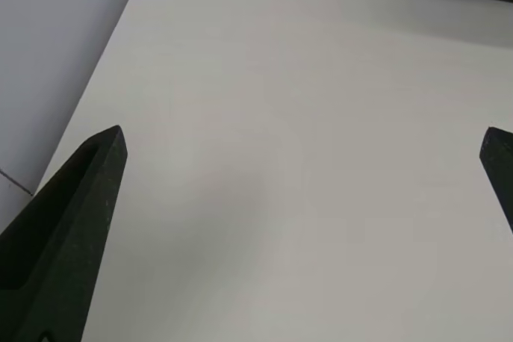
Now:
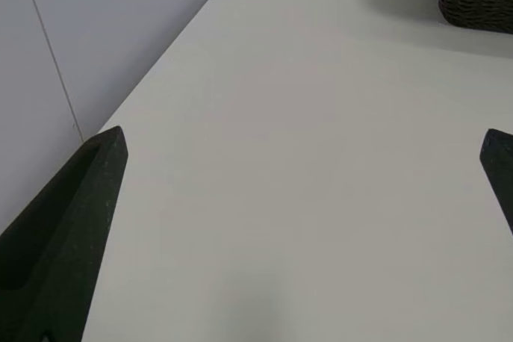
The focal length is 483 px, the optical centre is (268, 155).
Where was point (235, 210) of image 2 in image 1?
[189, 288]
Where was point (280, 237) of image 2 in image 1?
[232, 321]
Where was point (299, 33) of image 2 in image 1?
[260, 14]
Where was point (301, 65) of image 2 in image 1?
[260, 68]
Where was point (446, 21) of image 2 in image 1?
out of view
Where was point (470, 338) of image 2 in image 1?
out of view
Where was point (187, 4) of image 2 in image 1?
out of view
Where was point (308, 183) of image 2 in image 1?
[261, 248]
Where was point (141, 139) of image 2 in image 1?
hidden
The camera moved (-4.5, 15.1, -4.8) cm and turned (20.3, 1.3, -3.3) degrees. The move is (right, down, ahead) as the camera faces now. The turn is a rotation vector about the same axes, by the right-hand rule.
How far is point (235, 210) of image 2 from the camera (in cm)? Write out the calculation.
Match in image 1: (189, 288)
Lens distortion: small
Without the rotation = (189, 288) rotated by (-20.3, -1.3, 3.3) degrees = (147, 497)
Shift in y = 497 - 210 = 287 px
Pixels from centre = 497 - 155 = 342 px
Depth = (focal length * move down - pixels from centre * move ahead) / shift = (483 * 15.1 - 342 * (-4.8)) / 287 = (7293.3 - (-1641.6)) / 287 = 8934.9 / 287 = 31.1 cm
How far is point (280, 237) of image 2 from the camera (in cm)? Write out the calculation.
Match in image 1: (232, 321)
Lens distortion: small
Without the rotation = (232, 321) rotated by (-20.3, -1.3, 3.3) degrees = (194, 547)
Shift in y = 547 - 237 = 310 px
Pixels from centre = 547 - 155 = 392 px
Depth = (focal length * move down - pixels from centre * move ahead) / shift = (483 * 15.1 - 392 * (-4.8)) / 310 = (7293.3 - (-1881.6)) / 310 = 9174.9 / 310 = 29.6 cm
